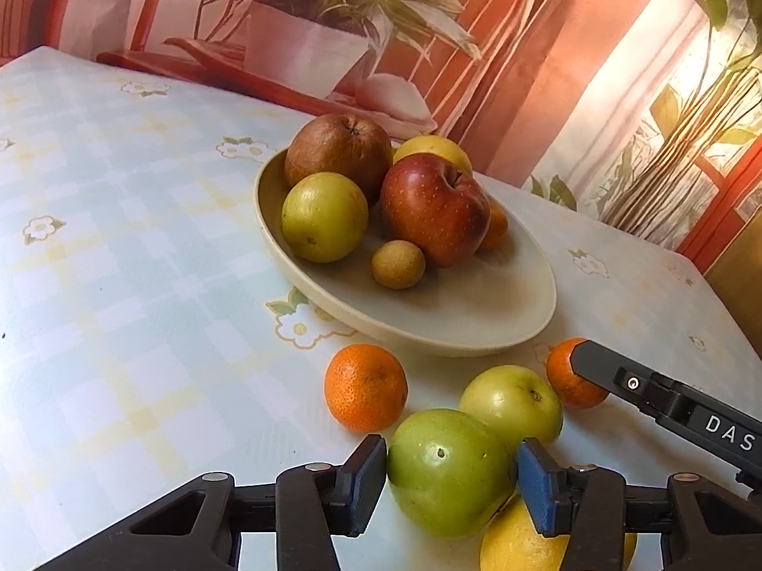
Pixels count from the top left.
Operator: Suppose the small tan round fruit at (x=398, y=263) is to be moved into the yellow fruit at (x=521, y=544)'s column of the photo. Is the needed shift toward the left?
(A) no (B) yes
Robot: (A) no
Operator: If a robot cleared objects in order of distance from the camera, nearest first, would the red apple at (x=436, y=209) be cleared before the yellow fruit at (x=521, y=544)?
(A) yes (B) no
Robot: (B) no
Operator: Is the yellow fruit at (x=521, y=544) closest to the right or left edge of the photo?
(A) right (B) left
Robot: (A) right
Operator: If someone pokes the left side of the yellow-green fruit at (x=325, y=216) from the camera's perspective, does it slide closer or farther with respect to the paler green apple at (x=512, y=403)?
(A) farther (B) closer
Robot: (B) closer
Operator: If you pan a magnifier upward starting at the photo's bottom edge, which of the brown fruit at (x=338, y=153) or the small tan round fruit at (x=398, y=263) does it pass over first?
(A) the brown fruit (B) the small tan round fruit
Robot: (B) the small tan round fruit
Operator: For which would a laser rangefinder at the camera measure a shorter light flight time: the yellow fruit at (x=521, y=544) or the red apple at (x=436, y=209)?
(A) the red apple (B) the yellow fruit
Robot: (B) the yellow fruit
